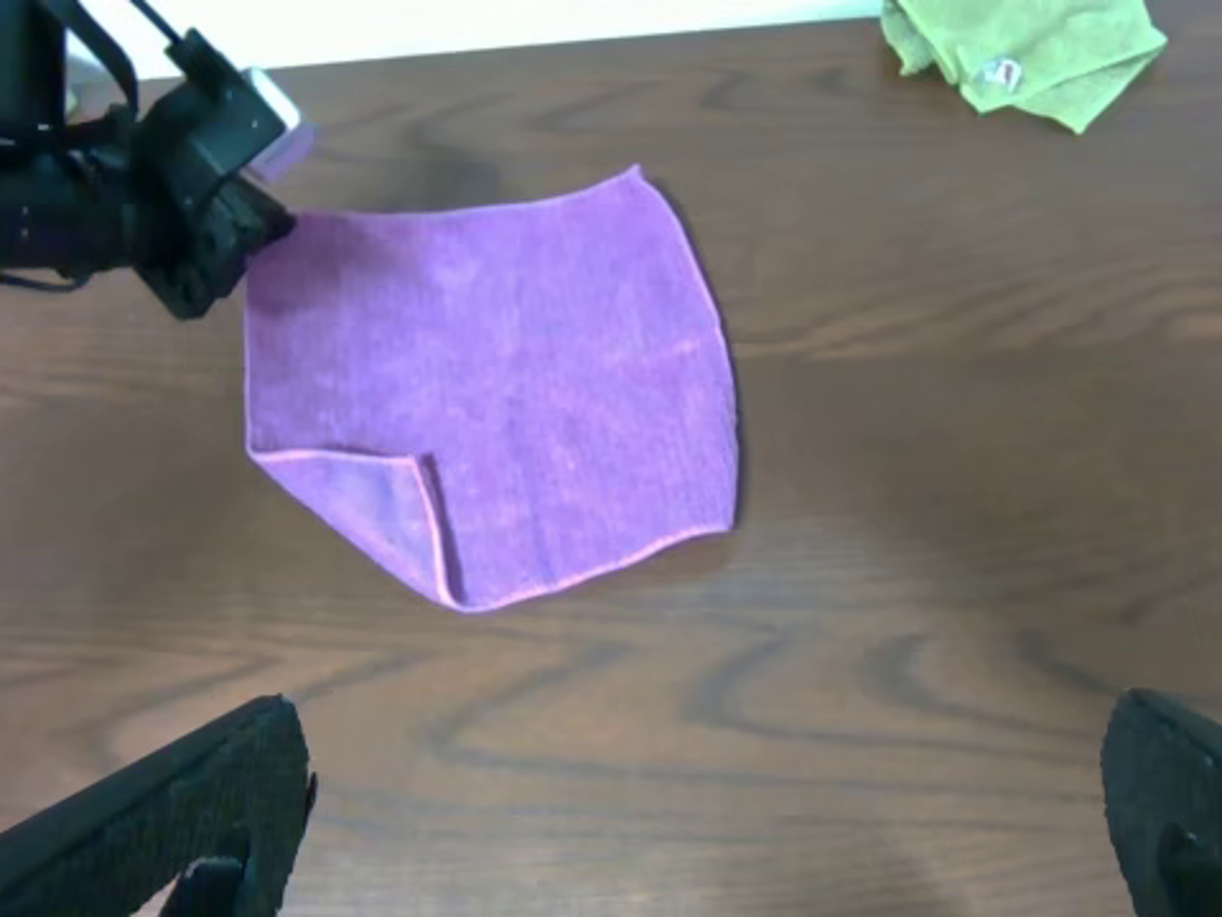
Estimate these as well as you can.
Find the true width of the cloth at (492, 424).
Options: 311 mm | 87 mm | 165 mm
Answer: 311 mm
